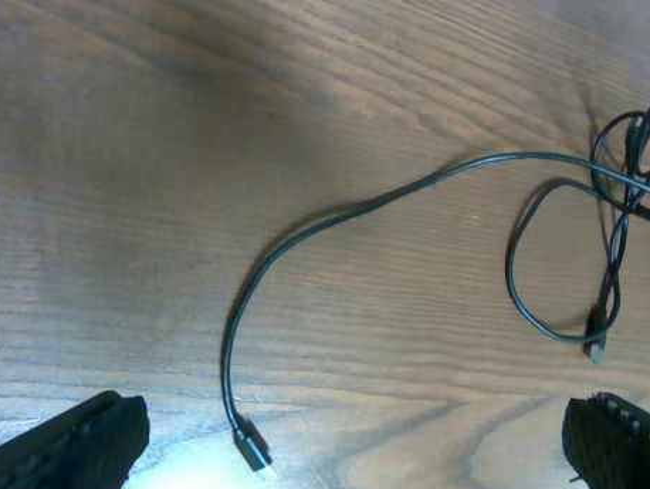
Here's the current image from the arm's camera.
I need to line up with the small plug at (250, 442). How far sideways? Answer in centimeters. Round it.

left 6

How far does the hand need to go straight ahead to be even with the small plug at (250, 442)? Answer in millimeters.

107

